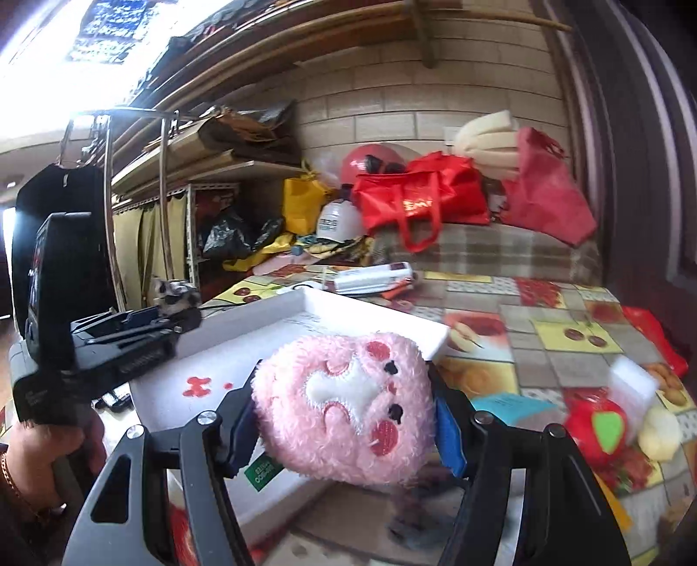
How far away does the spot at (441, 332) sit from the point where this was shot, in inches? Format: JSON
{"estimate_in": 11.7}

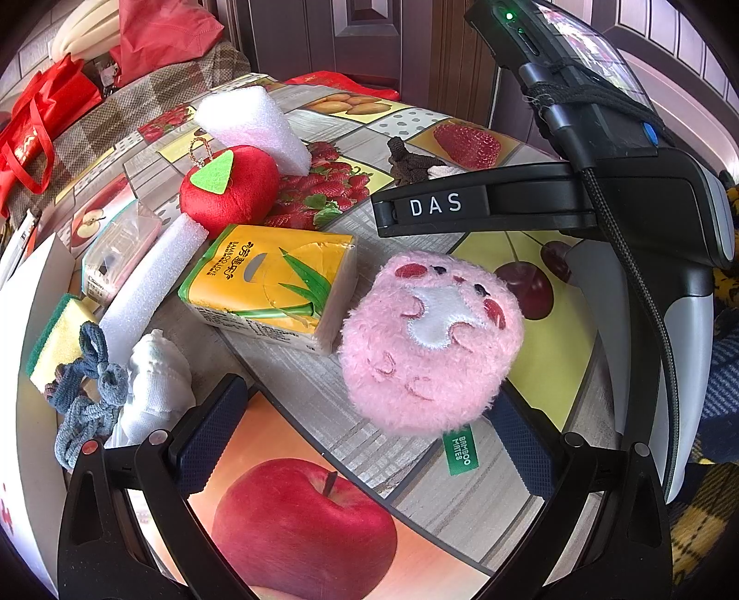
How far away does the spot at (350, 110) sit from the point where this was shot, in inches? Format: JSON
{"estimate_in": 10.8}

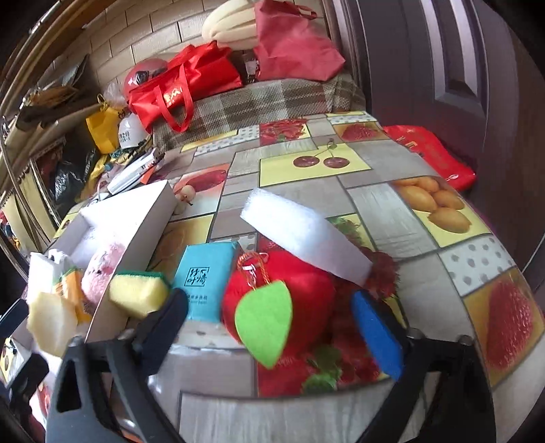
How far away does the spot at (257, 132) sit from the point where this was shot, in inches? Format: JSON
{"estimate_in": 17.6}

